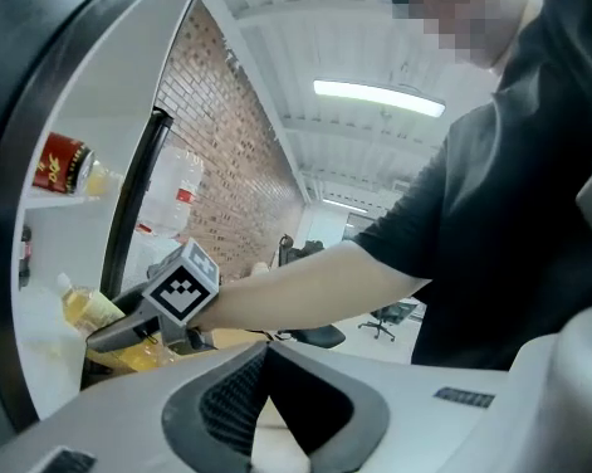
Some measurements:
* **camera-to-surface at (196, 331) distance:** 0.23 m
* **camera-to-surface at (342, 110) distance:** 2.36 m
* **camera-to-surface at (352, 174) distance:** 4.08 m
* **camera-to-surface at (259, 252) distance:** 3.24 m
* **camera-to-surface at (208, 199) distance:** 1.60 m
